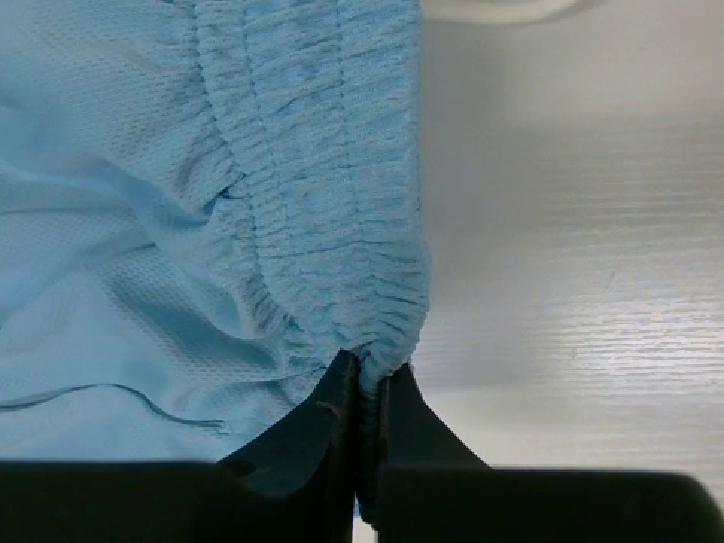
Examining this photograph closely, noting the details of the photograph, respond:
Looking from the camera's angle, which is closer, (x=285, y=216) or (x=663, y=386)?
(x=285, y=216)

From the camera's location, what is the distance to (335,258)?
0.477ft

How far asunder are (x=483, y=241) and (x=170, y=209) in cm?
9.5

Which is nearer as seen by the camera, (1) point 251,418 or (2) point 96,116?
(2) point 96,116

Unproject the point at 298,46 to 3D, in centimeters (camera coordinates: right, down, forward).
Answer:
(-1.5, -5.3, 13.9)

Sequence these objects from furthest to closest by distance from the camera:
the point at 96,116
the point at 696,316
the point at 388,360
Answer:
the point at 696,316
the point at 96,116
the point at 388,360

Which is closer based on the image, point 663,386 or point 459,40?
point 459,40

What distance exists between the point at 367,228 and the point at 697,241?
109 mm

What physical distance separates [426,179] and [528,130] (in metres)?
0.03

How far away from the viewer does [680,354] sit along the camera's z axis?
0.615 feet

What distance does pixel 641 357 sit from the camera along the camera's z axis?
0.19 meters

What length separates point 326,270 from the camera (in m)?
0.15

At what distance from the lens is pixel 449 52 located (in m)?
0.17

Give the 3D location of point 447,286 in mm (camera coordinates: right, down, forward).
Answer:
(29, 5, 195)

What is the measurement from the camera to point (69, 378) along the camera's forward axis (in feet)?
0.67

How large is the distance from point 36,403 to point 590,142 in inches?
8.24

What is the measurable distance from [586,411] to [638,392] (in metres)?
0.02

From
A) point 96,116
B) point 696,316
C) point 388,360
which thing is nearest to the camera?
point 388,360

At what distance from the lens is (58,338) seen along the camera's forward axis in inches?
7.86

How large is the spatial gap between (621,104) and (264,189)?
10.6 centimetres

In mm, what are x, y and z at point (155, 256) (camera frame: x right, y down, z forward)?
(-65, -5, 188)

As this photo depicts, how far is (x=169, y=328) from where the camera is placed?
18.8cm

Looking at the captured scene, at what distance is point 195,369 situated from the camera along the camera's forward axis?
0.604 feet
